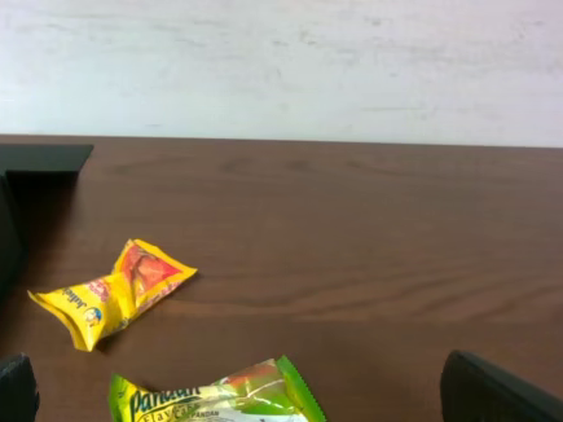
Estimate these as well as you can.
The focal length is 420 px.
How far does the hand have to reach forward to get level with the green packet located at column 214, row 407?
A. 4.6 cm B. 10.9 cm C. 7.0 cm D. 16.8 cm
B.
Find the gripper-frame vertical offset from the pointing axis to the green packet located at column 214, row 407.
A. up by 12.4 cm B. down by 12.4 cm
B.
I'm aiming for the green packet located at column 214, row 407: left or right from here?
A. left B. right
A.
